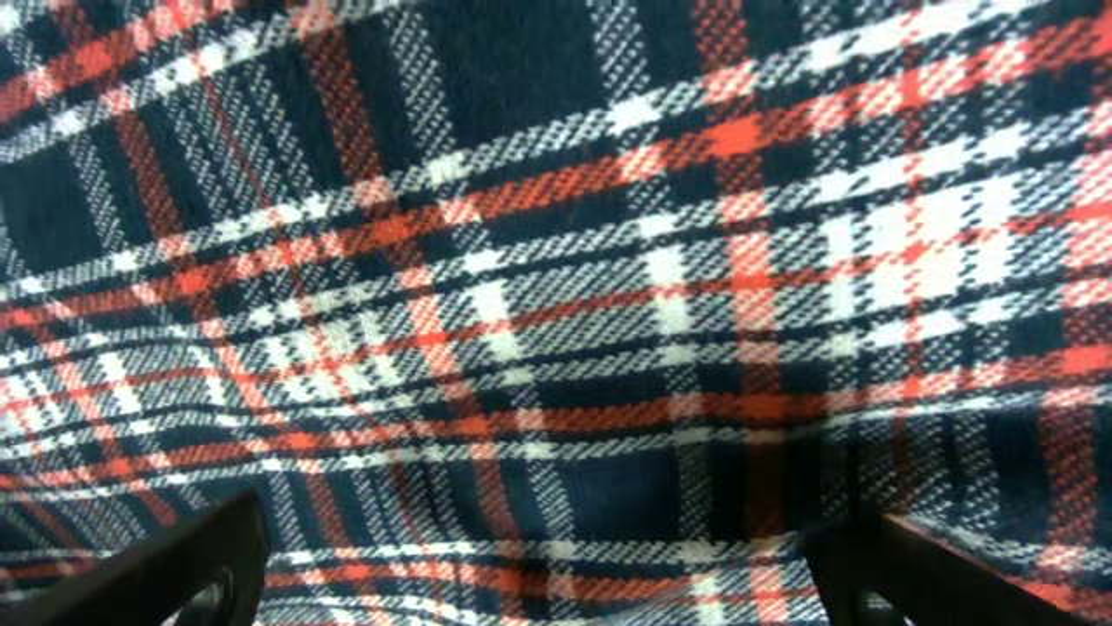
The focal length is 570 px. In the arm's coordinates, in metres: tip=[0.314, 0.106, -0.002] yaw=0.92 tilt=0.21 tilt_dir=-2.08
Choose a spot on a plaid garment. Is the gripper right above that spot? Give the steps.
Plaid garment: at (603, 286)
Going straight down, the gripper lands at: (556, 491)
Gap right in the picture ≈ 0.007 m
Gap up in the picture ≈ 0.040 m
Picture right, in the arm's axes = (cos(yaw), sin(yaw)) = (cos(0.92), sin(0.92)) = (0.606, 0.796)
Picture up, in the arm's axes = (-sin(yaw), cos(yaw)) = (-0.796, 0.606)
Move = gap right · picture right + gap up · picture up = 0.007 · (0.606, 0.796) + 0.040 · (-0.796, 0.606) = (-0.028, 0.030) m
Goal = tip + move = (0.314, 0.106) + (-0.028, 0.030) = (0.286, 0.136) m
Length of the move = √((-0.028)² + 0.030²) = 0.041 m
Lined up (within 0.02 m)? 0.041 ≥ 0.02, so no
